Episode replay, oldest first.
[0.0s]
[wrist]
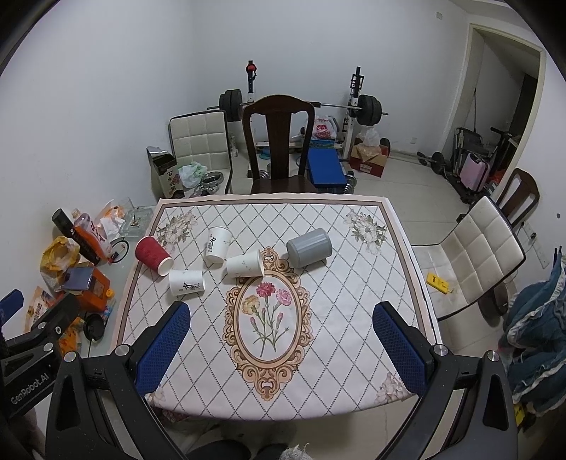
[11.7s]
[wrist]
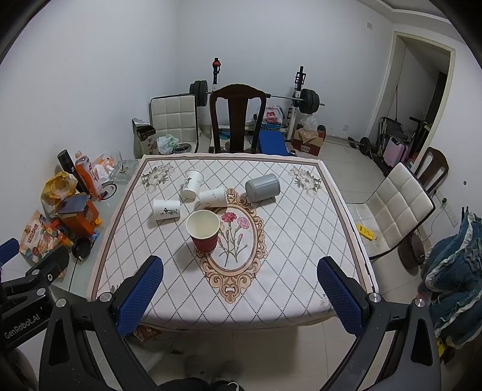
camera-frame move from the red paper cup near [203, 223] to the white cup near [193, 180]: 72 mm left, 137 mm up and 172 mm forward
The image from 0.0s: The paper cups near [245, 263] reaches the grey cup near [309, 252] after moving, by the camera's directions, 161 mm right, 26 mm up and 13 mm forward.
